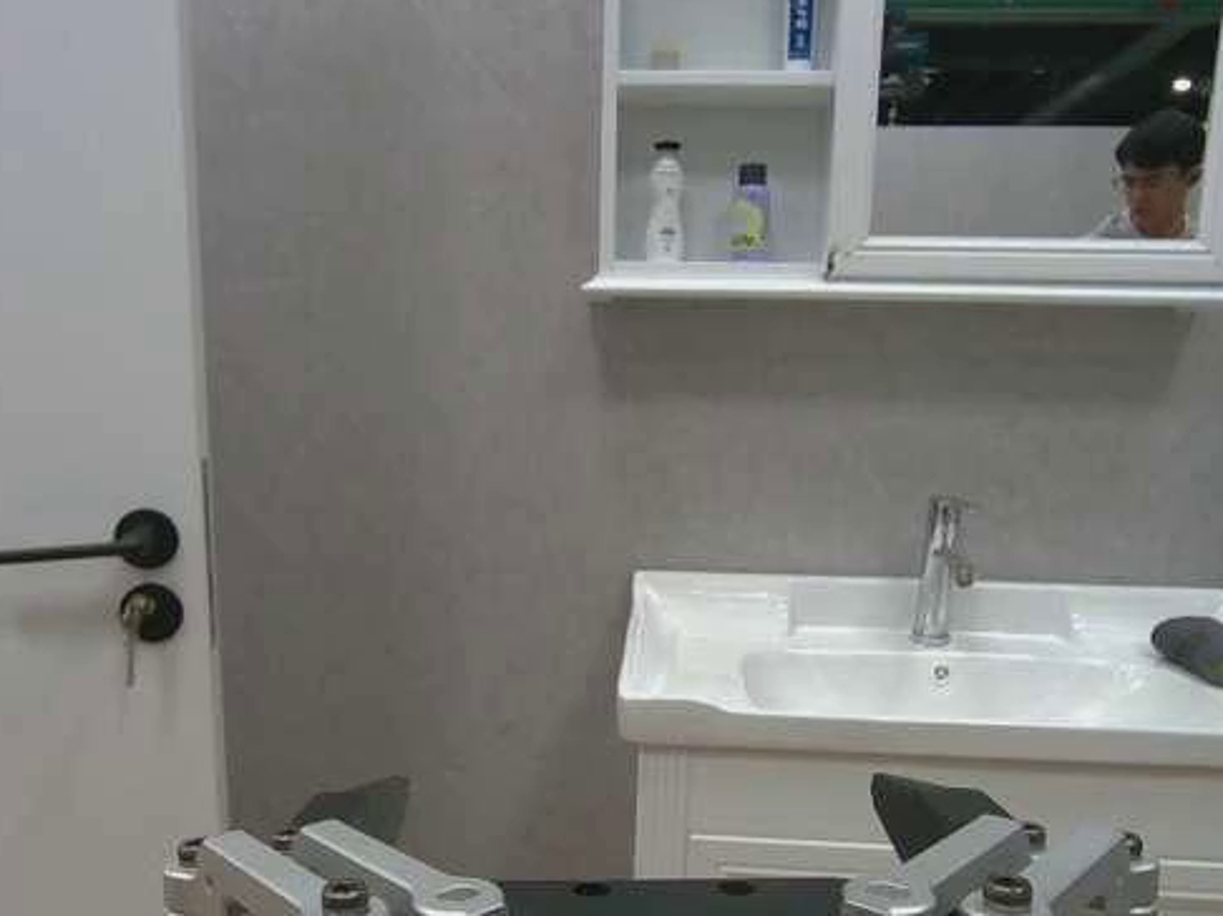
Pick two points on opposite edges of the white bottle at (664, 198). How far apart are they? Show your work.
True size ≈ 14.5 cm
Opposite edges: (664, 142), (664, 260)
Size in pixels = 260 − 142 = 118 px
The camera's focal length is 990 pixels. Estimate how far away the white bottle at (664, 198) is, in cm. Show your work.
Depth = focal length × true size ÷ size in pixels = 990 × 14.5 ÷ 118 = 121.7 cm
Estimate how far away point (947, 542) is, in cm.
126.8
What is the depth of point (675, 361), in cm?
134.4
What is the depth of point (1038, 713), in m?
1.24
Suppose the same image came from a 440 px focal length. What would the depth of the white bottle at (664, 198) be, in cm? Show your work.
Depth = focal length × true size ÷ size in pixels = 440 × 14.5 ÷ 118 = 54.1 cm
